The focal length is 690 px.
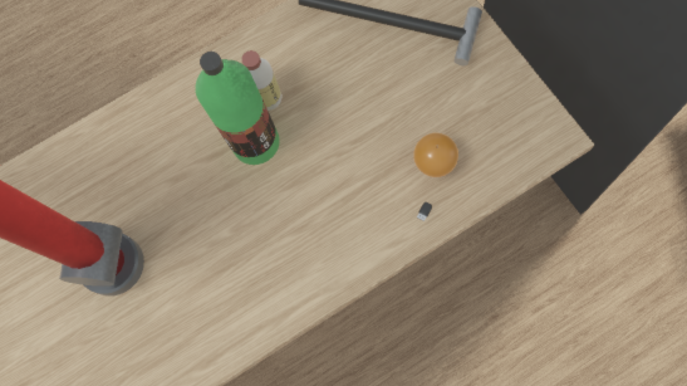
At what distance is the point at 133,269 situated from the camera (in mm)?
1168

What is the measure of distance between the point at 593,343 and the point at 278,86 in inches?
50.36

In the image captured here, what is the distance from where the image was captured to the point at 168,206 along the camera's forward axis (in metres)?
1.23

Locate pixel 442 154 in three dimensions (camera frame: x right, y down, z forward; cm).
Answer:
(16.5, -6.5, 114.6)

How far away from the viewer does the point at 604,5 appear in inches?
53.89

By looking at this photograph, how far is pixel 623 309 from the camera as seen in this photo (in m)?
2.00

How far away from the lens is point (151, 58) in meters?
2.37

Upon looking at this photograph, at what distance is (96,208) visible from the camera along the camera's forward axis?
4.078 ft

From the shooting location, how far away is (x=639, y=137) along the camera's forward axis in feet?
5.02

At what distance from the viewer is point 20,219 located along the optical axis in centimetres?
86.1

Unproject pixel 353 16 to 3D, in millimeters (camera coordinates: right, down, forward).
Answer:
(19, -334, 1304)

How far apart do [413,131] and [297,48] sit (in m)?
0.28

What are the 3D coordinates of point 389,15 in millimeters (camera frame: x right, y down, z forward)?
(87, -330, 1280)

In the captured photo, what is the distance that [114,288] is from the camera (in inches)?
45.69
